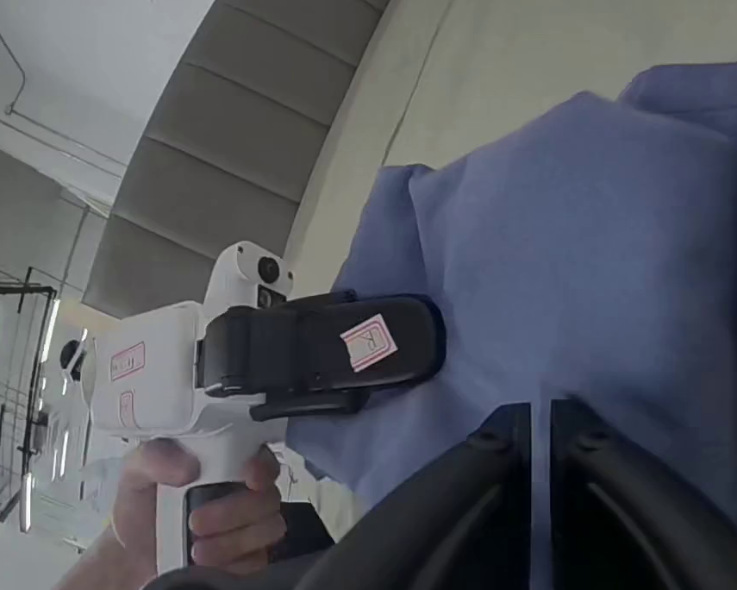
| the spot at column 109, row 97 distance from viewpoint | 340.5cm. |
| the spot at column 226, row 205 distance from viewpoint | 92.1cm. |
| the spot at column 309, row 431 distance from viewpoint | 24.1cm. |
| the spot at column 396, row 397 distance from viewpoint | 20.6cm. |
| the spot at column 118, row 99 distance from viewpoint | 338.9cm. |
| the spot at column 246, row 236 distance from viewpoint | 93.4cm. |
